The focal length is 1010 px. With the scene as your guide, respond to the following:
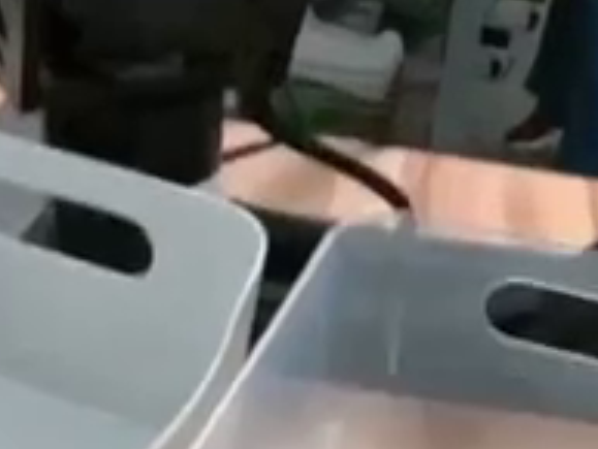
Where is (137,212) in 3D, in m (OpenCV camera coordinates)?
(-0.041, -0.002, 0.273)

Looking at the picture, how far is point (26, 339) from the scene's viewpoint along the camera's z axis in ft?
1.018

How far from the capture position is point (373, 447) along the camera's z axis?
30.6 cm

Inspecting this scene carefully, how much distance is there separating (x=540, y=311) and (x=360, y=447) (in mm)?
72

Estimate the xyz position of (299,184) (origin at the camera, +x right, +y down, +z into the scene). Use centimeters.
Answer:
(0.1, -1.7, 44.8)

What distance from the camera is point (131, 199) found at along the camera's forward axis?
0.889 feet

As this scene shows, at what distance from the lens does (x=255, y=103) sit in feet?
1.056

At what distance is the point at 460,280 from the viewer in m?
0.277

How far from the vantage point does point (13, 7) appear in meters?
0.283

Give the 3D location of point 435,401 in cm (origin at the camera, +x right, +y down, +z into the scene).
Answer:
(4.5, 5.8, 32.6)

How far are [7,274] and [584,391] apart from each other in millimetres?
176

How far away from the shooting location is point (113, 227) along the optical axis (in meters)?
0.300

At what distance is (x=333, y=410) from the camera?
0.319 metres

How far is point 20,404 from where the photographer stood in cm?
30.9
